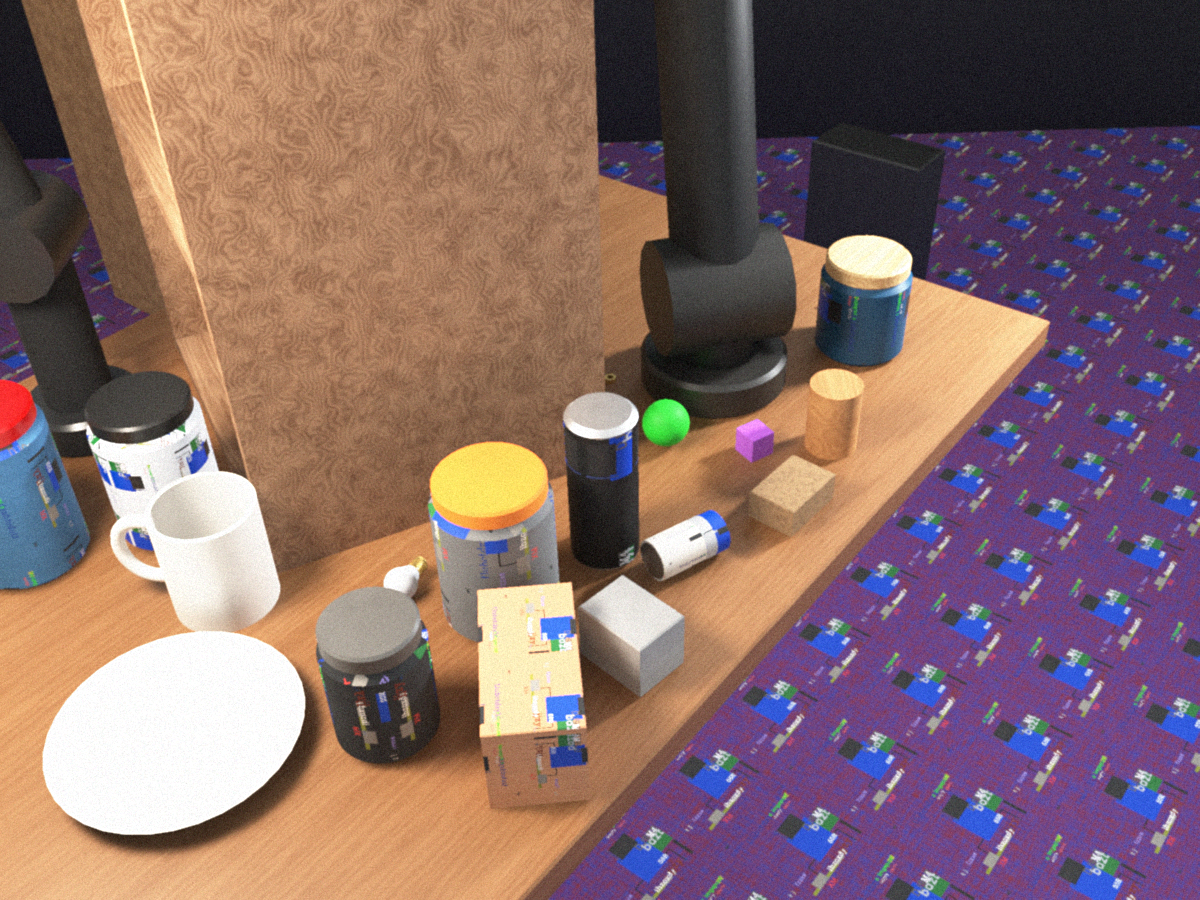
[request] How far apart are the block @ x=631, y=635 and the cube @ x=754, y=440 in real space, point to point? Tell me briefly.
[reply] Looks like 26.4cm.
[request] The cube @ x=754, y=440 vs the can @ x=602, y=480: is the first one nearer the camera? (yes/no)
[reply] No
[request] Point x=188, y=546 — depth? Answer in a sentence.
[reply] Its depth is about 83.9cm.
[request] Looking at this photo, what's the depth of the block @ x=631, y=635? Tell me briefly.
[reply] Around 81.6cm.
[request] What's the depth to the battery @ x=685, y=545? Answer in a sentence.
[reply] It's about 91.1cm away.
[request] What's nearer the camera in this picture, point x=903, y=140 or point x=675, y=622? Tell me briefly.
[reply] Point x=675, y=622, I think.
